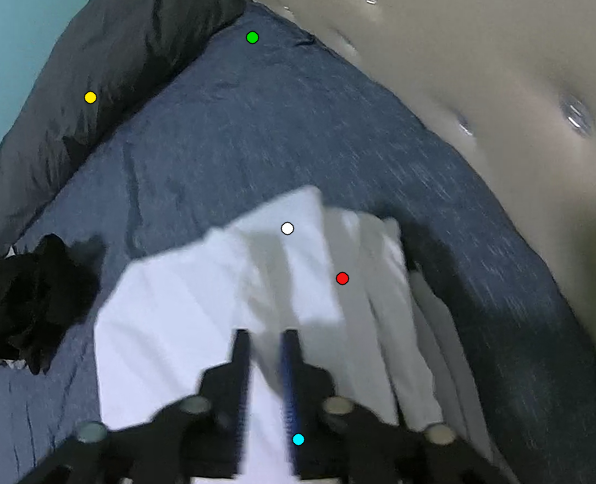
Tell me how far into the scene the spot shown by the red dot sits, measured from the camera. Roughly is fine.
approximately 15 cm

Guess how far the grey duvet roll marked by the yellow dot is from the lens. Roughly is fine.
approximately 60 cm

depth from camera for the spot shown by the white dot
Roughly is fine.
approximately 18 cm

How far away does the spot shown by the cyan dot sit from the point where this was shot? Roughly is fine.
approximately 7 cm

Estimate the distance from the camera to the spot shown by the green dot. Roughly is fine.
approximately 55 cm

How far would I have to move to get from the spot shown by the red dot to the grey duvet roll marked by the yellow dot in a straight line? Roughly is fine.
approximately 74 cm

